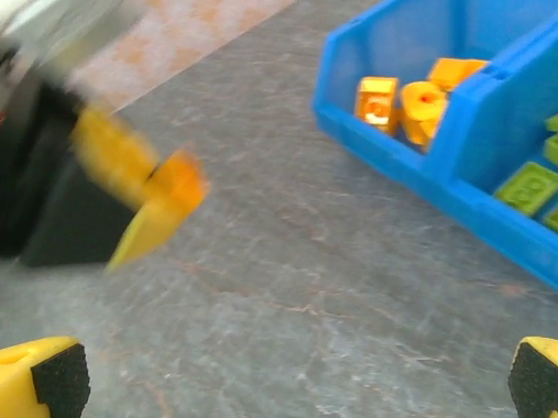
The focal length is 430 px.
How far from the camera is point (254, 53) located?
62.6cm

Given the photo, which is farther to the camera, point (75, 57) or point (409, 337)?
point (409, 337)

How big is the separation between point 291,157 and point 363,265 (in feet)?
0.52

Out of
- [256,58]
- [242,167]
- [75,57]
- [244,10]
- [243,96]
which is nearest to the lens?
[75,57]

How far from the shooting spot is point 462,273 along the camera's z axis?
1.065ft

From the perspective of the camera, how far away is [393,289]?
1.094 feet

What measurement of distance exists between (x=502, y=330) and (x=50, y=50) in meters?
0.31

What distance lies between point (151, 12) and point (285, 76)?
10.29 inches

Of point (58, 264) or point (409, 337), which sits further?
point (409, 337)

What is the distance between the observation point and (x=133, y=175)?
206mm

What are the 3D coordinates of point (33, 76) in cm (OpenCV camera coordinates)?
(-9.9, -5.4, 17.6)

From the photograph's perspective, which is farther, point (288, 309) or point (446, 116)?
point (288, 309)

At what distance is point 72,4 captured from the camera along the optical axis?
5.84 inches

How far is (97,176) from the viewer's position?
17.3 cm

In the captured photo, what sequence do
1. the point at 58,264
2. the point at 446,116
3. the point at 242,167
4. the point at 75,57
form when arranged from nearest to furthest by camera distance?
1. the point at 75,57
2. the point at 58,264
3. the point at 446,116
4. the point at 242,167

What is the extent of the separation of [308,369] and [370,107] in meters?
0.24

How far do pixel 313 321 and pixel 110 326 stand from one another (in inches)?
7.25

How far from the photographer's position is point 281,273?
0.37m

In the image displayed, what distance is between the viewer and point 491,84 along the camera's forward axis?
0.930ft

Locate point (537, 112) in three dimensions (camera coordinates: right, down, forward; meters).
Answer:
(0.208, -0.077, 0.333)

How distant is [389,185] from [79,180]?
0.29 meters

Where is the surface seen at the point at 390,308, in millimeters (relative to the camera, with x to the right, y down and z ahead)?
(84, 75, 324)

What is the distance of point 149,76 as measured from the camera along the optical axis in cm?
71.4
